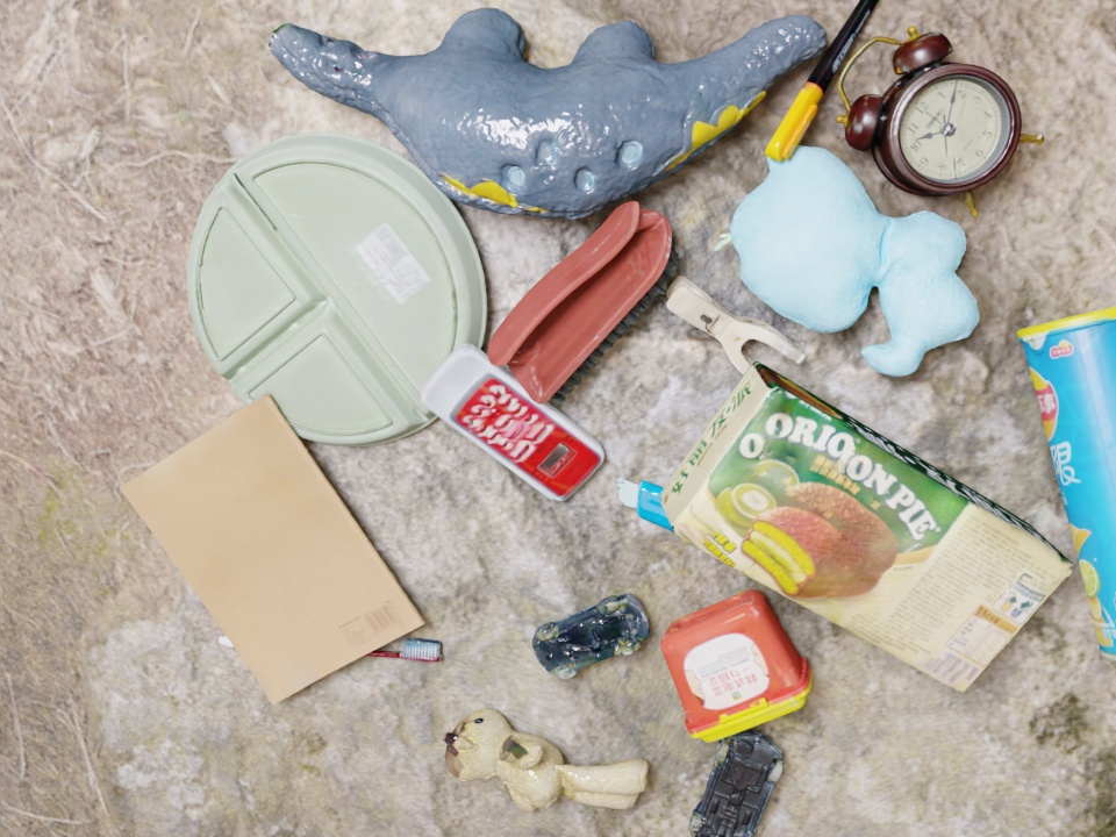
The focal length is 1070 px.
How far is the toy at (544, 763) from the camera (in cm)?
81.2
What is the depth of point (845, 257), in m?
0.657
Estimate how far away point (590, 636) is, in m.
0.772
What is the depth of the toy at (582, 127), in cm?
68.3
